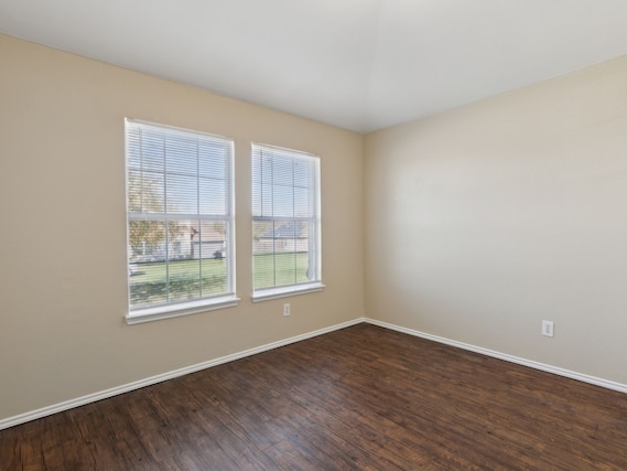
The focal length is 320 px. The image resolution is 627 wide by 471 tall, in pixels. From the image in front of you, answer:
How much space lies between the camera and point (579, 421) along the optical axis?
6.62 feet

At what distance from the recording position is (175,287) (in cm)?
282

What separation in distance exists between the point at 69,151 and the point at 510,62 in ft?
11.0

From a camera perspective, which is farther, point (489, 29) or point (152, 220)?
point (152, 220)

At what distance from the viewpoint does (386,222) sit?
4021mm

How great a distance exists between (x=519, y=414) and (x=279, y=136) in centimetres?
309

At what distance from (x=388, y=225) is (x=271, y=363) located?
2104 mm

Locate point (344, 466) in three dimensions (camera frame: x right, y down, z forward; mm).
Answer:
(162, 1203, 1688)

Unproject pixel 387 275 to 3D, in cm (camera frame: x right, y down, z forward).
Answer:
(92, 50, 402)

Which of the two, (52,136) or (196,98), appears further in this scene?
(196,98)

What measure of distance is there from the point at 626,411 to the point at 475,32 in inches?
109

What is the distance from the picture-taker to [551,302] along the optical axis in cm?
272

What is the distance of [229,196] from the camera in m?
3.12

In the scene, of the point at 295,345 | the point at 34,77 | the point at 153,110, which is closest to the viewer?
the point at 34,77

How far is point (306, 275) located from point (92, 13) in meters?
2.87

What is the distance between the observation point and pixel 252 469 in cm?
169

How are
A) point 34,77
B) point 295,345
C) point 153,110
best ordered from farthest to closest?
point 295,345 > point 153,110 > point 34,77

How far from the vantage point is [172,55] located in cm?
240

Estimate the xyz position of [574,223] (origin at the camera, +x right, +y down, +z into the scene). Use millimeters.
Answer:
(2112, -97, 2584)

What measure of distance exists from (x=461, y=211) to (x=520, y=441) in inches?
81.8

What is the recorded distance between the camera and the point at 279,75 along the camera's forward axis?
9.09 feet

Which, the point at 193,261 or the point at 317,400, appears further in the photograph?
the point at 193,261

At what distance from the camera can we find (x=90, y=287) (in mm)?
2375
